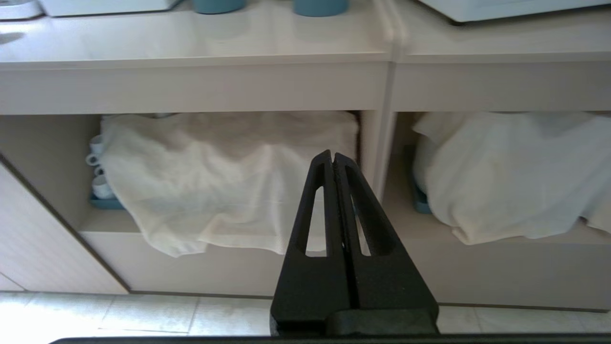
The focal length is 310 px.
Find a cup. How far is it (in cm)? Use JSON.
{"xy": [102, 191], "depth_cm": 92.4}
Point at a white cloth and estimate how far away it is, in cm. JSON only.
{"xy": [206, 170], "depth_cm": 81.9}
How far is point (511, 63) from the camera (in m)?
0.474
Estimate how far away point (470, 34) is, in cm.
52.2
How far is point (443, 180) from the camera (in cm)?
77.1
